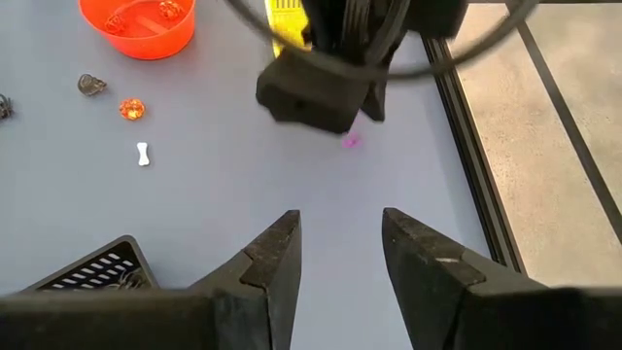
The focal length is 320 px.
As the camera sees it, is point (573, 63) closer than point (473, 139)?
No

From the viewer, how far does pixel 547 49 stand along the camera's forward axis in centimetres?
164.5

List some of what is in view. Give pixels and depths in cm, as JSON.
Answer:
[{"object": "white bone", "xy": [142, 154], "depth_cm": 32.5}]

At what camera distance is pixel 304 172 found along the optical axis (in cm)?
34.5

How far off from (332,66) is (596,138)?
1.839 metres

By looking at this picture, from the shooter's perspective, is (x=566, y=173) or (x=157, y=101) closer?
(x=157, y=101)

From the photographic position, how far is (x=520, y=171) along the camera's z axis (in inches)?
52.67

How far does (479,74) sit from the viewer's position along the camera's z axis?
4.957 feet

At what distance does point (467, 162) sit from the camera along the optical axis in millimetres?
364

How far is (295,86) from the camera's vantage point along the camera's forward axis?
0.181 metres

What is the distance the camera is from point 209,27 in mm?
397

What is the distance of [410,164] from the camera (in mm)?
364

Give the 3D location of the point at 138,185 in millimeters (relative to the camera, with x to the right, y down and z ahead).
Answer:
(-170, 11, 317)

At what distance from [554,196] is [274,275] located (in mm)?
1625

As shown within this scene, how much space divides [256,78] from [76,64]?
201 millimetres

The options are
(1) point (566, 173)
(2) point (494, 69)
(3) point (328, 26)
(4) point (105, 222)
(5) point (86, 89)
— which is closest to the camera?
(3) point (328, 26)

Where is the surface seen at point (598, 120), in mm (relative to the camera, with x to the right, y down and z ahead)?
(1391, -258, 1509)

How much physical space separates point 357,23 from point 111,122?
280mm
